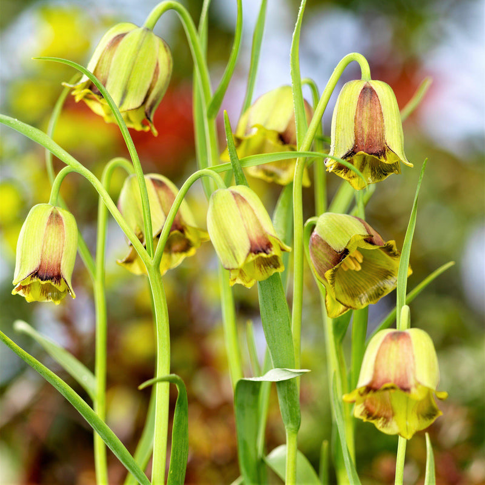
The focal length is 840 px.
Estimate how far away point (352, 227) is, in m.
0.222
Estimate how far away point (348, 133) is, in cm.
21.9
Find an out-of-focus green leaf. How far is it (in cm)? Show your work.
Pixel: (279, 345)
Edges: (270, 276), (294, 430)
Apparent span = sqrt((294 - 270)^2 + (430 - 276)^2) = 156 px
True span ≈ 4.2 cm
Distance from the camera = focal length * true span / apparent span = 840 * 4.2 / 156 = 22.6 cm
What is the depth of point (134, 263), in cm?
26.4
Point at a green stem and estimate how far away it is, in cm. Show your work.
Pixel: (299, 193)
Edges: (296, 367), (347, 54)
Apparent span = sqrt((347 - 296)^2 + (367 - 54)^2) = 317 px
True span ≈ 8.6 cm
Distance from the camera = focal length * true span / apparent span = 840 * 8.6 / 317 = 22.8 cm
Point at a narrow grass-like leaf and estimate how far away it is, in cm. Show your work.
Pixel: (407, 251)
Edges: (398, 329), (426, 159)
Apparent span = sqrt((426 - 398)^2 + (329 - 159)^2) = 172 px
True span ≈ 4.5 cm
Distance from the camera = focal length * true span / apparent span = 840 * 4.5 / 172 = 22.0 cm
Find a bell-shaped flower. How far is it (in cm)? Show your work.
Pixel: (128, 74)
Edges: (114, 122), (140, 27)
Apparent span = sqrt((140 - 114)^2 + (122 - 27)^2) = 98 px
True span ≈ 2.8 cm
Distance from the camera = focal length * true span / apparent span = 840 * 2.8 / 98 = 24.0 cm
